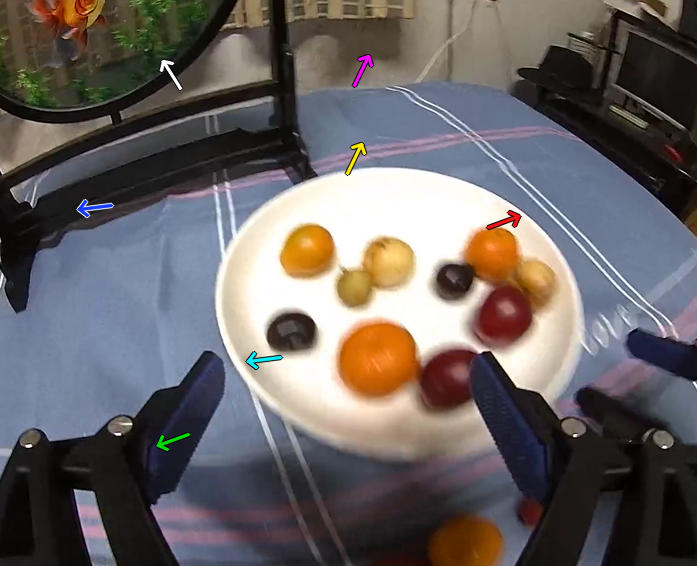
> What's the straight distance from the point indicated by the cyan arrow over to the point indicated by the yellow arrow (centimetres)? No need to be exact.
29 centimeters or so.
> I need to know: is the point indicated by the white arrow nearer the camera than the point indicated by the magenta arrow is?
Yes.
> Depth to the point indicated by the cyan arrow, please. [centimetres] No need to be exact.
Approximately 19 centimeters.
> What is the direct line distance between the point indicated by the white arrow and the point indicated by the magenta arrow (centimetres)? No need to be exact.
Around 84 centimeters.
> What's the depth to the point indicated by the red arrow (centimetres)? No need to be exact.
That's 27 centimeters.
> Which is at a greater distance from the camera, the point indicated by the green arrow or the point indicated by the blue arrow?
Looks like the point indicated by the blue arrow.
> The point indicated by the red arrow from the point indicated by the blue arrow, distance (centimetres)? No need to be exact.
About 43 centimeters.
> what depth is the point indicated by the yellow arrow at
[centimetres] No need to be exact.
It's roughly 39 centimeters from the lens.
